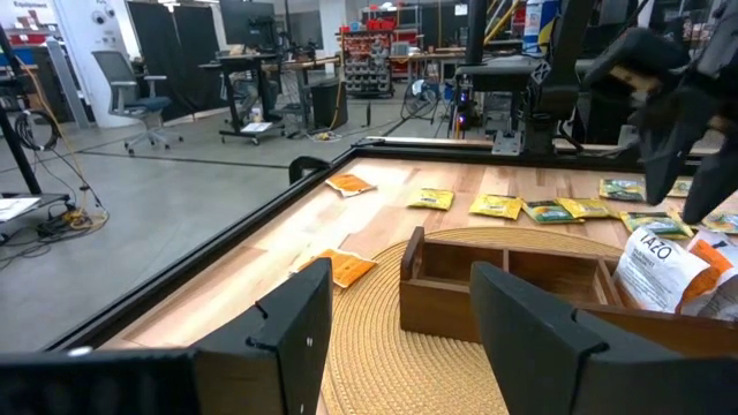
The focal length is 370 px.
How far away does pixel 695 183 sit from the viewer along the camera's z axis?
0.265 meters

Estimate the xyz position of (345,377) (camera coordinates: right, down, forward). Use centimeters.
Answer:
(-2.0, 12.2, 27.3)

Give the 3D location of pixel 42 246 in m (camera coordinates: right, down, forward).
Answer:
(-1.973, 0.213, 2.206)

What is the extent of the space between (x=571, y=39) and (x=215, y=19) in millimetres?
5103

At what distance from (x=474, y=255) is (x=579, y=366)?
11.43 inches

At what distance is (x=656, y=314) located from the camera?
0.248 metres

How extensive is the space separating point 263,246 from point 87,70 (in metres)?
5.035

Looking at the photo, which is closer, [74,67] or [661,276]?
[661,276]

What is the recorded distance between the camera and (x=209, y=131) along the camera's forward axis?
4.469 meters

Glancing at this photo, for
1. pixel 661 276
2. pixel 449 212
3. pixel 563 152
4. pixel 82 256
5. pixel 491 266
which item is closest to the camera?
pixel 491 266

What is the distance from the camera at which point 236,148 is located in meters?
3.862

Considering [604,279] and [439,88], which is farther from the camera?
[439,88]

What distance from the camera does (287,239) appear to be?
1.559ft

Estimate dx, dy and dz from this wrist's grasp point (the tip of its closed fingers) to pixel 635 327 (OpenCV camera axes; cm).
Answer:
(17.0, 6.1, 14.2)

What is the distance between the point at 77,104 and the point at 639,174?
18.139 feet

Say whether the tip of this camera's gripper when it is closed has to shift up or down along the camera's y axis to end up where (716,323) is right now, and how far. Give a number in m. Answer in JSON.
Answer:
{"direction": "down", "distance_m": 0.054}

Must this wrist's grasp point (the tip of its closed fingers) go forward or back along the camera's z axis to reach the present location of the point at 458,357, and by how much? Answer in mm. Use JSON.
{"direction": "forward", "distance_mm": 174}

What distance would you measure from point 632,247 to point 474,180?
0.350 m

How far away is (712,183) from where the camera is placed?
0.835 feet

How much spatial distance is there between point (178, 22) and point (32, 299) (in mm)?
3785

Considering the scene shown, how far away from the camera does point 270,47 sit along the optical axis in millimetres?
3940

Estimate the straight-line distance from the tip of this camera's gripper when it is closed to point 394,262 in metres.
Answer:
0.301

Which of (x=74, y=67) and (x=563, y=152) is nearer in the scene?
(x=563, y=152)

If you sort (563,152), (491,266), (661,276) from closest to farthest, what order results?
(491,266) → (661,276) → (563,152)

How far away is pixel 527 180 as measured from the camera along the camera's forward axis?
24.25 inches

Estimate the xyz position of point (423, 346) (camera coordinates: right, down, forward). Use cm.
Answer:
(4.1, 10.8, 29.7)

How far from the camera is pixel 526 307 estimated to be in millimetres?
77
